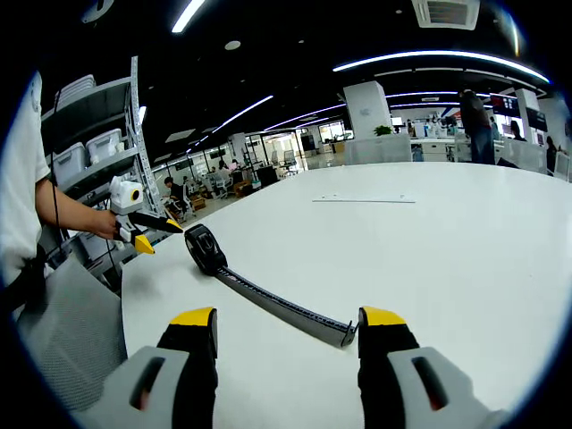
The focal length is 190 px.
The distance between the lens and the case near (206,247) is 29.9 centimetres.
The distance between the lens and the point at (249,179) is 507.0 centimetres.
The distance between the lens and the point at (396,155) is 89.0 centimetres.
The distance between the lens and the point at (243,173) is 502.9 centimetres.
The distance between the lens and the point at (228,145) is 508.2 centimetres.
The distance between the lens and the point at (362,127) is 438.9 centimetres.
